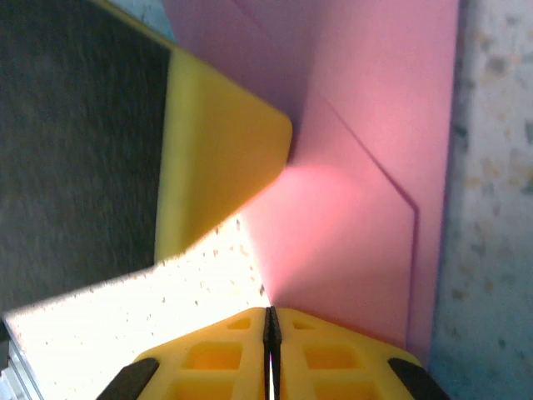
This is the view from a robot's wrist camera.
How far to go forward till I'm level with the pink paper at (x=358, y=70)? 6 millimeters
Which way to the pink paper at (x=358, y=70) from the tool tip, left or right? right
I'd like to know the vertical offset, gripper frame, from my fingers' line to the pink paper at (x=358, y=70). 67 millimeters up
